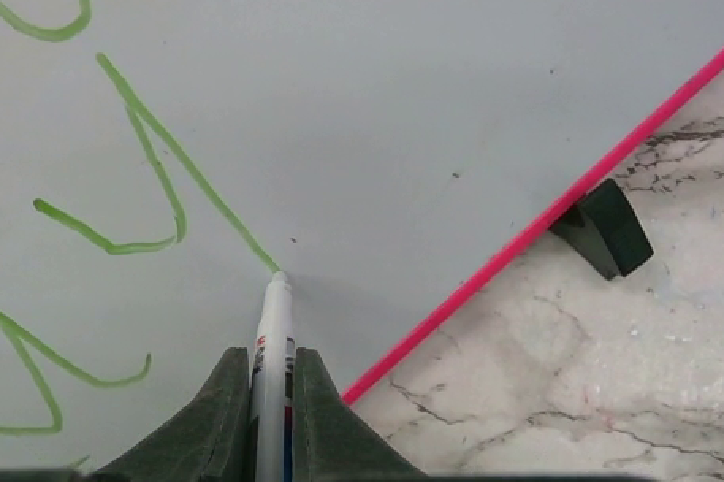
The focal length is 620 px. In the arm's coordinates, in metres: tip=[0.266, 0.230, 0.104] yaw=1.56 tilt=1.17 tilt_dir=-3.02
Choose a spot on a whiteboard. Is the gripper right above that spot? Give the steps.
Whiteboard: at (73, 110)
Where the gripper would land: (276, 366)
Error right in the image ≈ -0.058 m
Error up in the image ≈ 0.074 m
Image right, in the arm's axes = (cos(yaw), sin(yaw)) = (cos(1.56), sin(1.56)) = (0.011, 1.000)
Image up, in the arm's axes = (-sin(yaw), cos(yaw)) = (-1.000, 0.011)
Move = error right × image right + error up × image up = -0.058 × (0.011, 1.000) + 0.074 × (-1.000, 0.011) = (-0.075, -0.057) m
New position = tip + move = (0.266, 0.230) + (-0.075, -0.057) = (0.191, 0.173) m
Length of the move = √((-0.075)² + (-0.057)²) = 0.094 m
Lined up (within 0.02 m)? 0.094 ≥ 0.02, so no
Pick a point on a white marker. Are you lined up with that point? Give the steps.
White marker: at (274, 340)
Where the gripper would land: (276, 366)
Error right in the image ≈ -0.001 m
Error up in the image ≈ 0.006 m
Image right, in the arm's axes = (cos(yaw), sin(yaw)) = (cos(1.56), sin(1.56)) = (0.011, 1.000)
Image up, in the arm's axes = (-sin(yaw), cos(yaw)) = (-1.000, 0.011)
Move = error right × image right + error up × image up = -0.001 × (0.011, 1.000) + 0.006 × (-1.000, 0.011) = (-0.006, -0.001) m
New position = tip + move = (0.266, 0.230) + (-0.006, -0.001) = (0.260, 0.229) m
Length of the move = √((-0.006)² + (-0.001)²) = 0.006 m
Lined up (within 0.02 m)? 0.006 < 0.02, so yes
